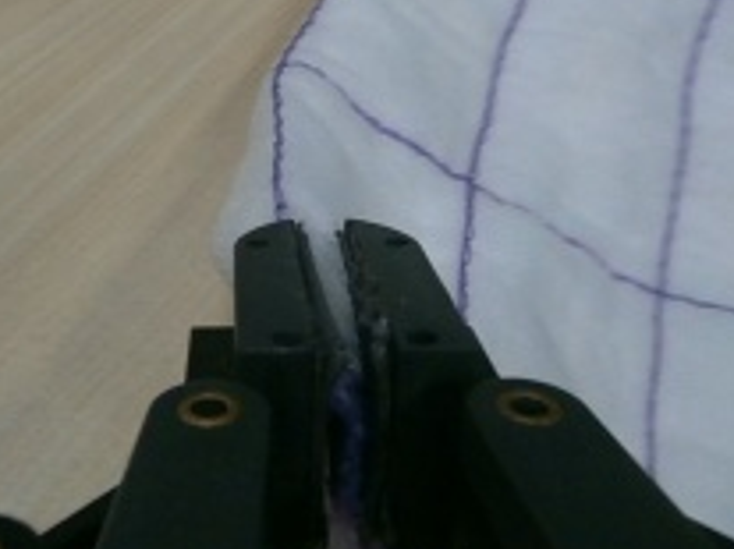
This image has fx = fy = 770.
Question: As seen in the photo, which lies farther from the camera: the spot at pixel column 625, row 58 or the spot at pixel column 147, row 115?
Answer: the spot at pixel column 625, row 58

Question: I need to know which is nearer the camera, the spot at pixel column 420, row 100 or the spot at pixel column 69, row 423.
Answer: the spot at pixel column 69, row 423

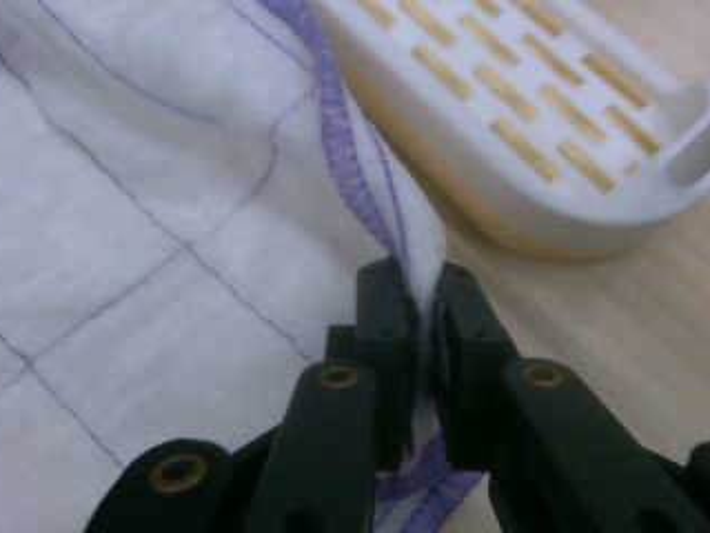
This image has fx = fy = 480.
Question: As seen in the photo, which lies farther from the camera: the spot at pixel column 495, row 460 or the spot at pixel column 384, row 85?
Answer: the spot at pixel column 384, row 85

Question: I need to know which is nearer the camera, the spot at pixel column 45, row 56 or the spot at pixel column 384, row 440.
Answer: the spot at pixel column 384, row 440

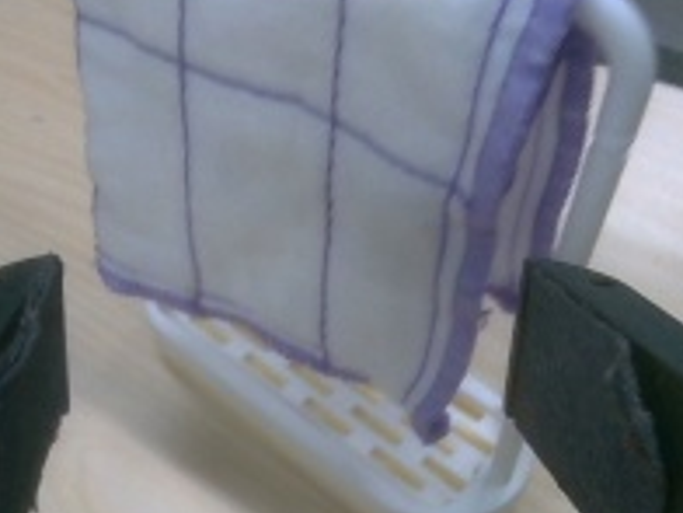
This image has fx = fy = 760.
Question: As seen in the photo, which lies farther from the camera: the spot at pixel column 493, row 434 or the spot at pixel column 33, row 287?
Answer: the spot at pixel column 493, row 434

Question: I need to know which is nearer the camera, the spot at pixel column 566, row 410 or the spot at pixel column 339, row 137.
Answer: the spot at pixel column 566, row 410

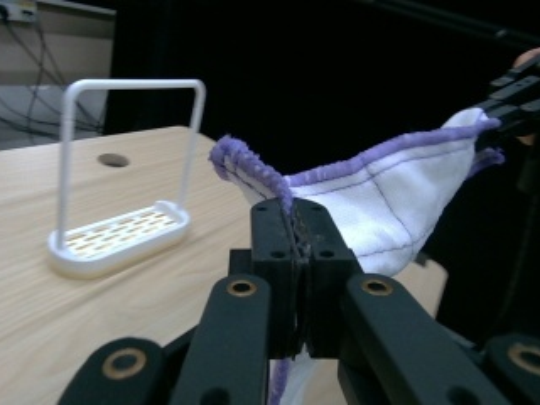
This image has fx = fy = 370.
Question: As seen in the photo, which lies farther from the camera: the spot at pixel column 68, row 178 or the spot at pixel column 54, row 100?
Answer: the spot at pixel column 54, row 100

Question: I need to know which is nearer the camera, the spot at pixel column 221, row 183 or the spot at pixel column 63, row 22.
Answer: the spot at pixel column 221, row 183

